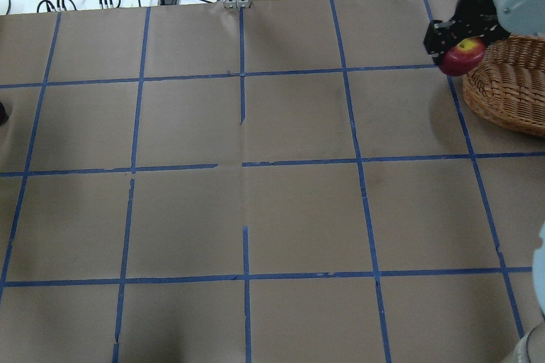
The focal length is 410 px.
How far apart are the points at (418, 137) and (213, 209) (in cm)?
47.0
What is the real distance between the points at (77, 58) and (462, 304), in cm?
101.1
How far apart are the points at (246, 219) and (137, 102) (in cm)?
38.9
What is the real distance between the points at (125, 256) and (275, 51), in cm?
59.1
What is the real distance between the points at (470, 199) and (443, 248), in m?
0.123
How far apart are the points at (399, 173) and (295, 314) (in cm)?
36.5
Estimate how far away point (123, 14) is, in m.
1.087
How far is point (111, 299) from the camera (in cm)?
78.0
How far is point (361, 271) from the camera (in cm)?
77.7
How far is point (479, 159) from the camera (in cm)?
86.2
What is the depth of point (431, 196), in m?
0.833
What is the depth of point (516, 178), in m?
0.837
